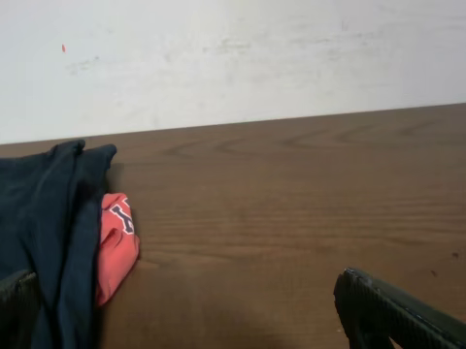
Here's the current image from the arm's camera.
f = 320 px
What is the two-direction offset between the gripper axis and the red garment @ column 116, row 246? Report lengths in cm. left by 7 cm; down by 13 cm
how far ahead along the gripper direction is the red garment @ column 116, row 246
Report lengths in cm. about 18 cm
